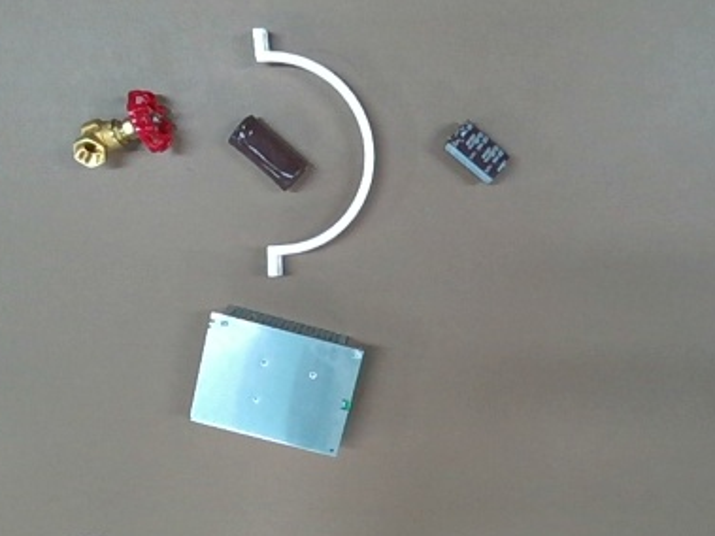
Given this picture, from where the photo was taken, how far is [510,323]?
63.0 centimetres

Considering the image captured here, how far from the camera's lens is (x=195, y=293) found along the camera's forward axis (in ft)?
2.10

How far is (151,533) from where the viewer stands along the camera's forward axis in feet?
2.22

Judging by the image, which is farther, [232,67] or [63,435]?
[63,435]

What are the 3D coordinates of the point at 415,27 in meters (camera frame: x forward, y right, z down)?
(0.598, 0.047, -0.193)

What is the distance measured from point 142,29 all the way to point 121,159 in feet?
0.35

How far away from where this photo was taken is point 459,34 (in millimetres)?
597

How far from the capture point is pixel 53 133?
0.63m

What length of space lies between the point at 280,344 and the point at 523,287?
21.2 cm

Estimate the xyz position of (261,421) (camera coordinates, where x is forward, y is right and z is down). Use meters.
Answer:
(0.619, -0.082, 0.131)

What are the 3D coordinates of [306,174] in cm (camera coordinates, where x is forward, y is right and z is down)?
(62.2, -4.3, -7.8)

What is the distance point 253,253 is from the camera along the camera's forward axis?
2.080ft

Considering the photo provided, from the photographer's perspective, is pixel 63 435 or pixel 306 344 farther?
pixel 63 435

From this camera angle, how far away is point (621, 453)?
2.109 ft

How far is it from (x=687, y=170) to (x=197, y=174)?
409mm

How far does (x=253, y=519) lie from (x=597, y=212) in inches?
16.27

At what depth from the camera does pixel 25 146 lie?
0.63m

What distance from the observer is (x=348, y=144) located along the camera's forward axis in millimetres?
616

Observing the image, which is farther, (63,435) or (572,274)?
(63,435)

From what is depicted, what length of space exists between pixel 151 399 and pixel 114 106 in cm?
25.6

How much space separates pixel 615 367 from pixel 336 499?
0.28 meters
